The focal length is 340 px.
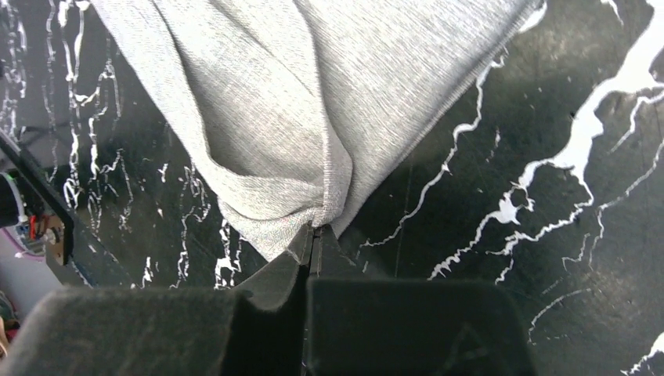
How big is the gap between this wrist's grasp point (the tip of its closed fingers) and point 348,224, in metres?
0.022

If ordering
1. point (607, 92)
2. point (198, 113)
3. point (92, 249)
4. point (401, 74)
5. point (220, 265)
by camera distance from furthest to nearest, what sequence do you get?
point (92, 249) → point (220, 265) → point (198, 113) → point (401, 74) → point (607, 92)

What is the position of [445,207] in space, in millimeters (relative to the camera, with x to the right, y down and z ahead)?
(48, 7, 144)

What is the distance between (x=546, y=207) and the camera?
124 millimetres

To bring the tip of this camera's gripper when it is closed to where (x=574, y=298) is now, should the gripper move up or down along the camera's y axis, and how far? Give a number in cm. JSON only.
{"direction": "down", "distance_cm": 2.2}

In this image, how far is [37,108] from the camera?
33.9 centimetres

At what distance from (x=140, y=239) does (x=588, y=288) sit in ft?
1.005

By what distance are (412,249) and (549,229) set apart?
0.055 metres

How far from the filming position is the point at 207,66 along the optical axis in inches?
6.76

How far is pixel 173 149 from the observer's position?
23.4 cm

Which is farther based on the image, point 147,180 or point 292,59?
point 147,180

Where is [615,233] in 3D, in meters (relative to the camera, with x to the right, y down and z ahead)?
(0.097, 0.015, 0.115)

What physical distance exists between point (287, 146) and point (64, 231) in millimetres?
340

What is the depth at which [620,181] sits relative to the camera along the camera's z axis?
111 mm

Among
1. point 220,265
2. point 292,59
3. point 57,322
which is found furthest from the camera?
point 220,265

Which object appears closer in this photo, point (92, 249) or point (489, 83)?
point (489, 83)

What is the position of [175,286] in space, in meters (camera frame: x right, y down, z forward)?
(-0.129, 0.077, 0.276)

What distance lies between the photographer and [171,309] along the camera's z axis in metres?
0.032

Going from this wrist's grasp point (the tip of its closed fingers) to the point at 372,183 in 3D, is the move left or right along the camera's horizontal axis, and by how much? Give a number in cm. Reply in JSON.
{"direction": "right", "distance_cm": 2.6}

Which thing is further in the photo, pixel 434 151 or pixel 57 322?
pixel 434 151

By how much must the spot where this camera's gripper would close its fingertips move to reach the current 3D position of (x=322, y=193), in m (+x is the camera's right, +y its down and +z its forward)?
(0.003, -0.017, 0.004)

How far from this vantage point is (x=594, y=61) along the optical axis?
4.24 inches

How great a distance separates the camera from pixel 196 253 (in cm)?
24.8

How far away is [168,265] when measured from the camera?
27.3 cm

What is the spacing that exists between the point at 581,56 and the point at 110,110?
303mm

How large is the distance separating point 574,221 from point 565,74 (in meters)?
0.051

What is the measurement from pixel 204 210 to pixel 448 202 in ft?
0.532
